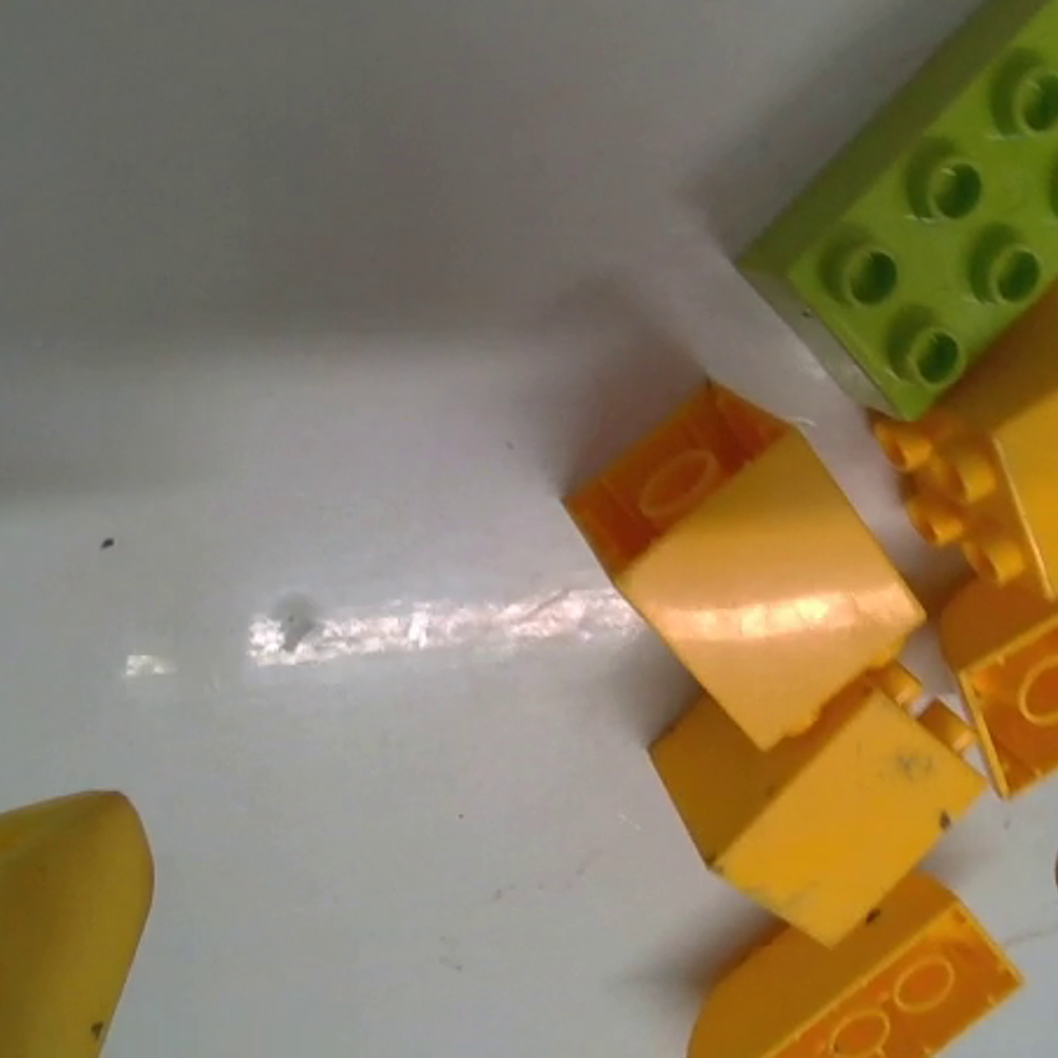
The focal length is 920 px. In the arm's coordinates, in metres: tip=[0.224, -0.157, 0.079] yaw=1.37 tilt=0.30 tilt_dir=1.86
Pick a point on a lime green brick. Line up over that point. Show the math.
Lime green brick: at (984, 181)
Spot straight below the gripper: (497, 599)
Offset right in the image ≈ 0.065 m
Offset up in the image ≈ 0.063 m
Image right, in the arm's axes = (cos(yaw), sin(yaw)) = (cos(1.37), sin(1.37)) = (0.199, 0.980)
Image up, in the arm's axes = (-sin(yaw), cos(yaw)) = (-0.980, 0.199)
Move = offset right × image right + offset up × image up = 0.065 × (0.199, 0.980) + 0.063 × (-0.980, 0.199) = (-0.049, 0.076) m
Target = tip + move = (0.224, -0.157) + (-0.049, 0.076) = (0.175, -0.081) m
Length of the move = √((-0.049)² + 0.076²) = 0.090 m
Lined up to begin with (within 0.02 m)? 0.090 ≥ 0.02, so no
